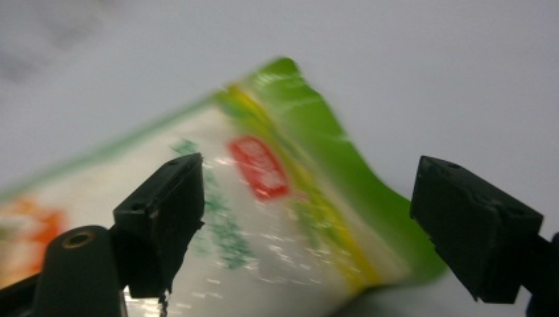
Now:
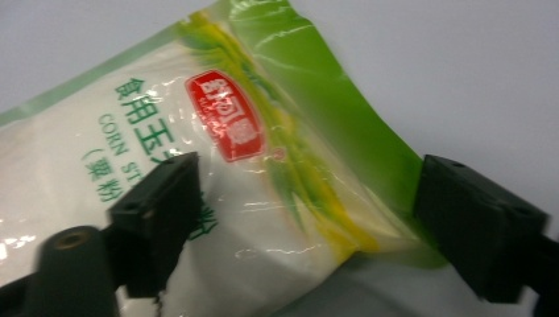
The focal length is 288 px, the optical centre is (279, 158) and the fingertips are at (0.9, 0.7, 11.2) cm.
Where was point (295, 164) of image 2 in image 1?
[314, 206]
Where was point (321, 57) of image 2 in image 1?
[330, 125]
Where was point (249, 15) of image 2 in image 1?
[273, 87]
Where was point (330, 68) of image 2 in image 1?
[335, 131]
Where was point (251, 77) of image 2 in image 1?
[277, 139]
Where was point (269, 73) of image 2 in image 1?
[290, 135]
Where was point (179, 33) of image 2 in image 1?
[218, 101]
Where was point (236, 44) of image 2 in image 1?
[263, 111]
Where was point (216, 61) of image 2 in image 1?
[250, 127]
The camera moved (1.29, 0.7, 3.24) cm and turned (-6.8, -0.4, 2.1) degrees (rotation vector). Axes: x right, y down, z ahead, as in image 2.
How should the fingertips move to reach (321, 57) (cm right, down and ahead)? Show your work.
In image 1: (330, 125)
Lens distortion: small
With the camera's turn undone = (330, 125) rotated by (6.8, 0.4, -2.1) degrees = (331, 88)
Shift in y = 88 - 57 = 31 px
Pixels from centre = 88 - 158 = -70 px
Depth = (focal length * move down - pixels from centre * move ahead) / shift = (288 * 0.7 - (-70) * 3.24) / 31 = (201.6 - (-226.8)) / 31 = 428.4 / 31 = 13.8 cm
Right of the camera = (x - centre x) * depth / focal length = (321 - 279) * 13.8 / 288 = 2.0 cm
Down from the camera = (y - centre y) * depth / focal length = (57 - 158) * 13.8 / 288 = -4.8 cm
Offset = (right, down, depth) - fingertips = (2.0, -4.8, 13.8) - (0.9, 0.7, 11.2) = (1.1, -5.5, 2.6) cm
Would closing now pinch that exact spot? no
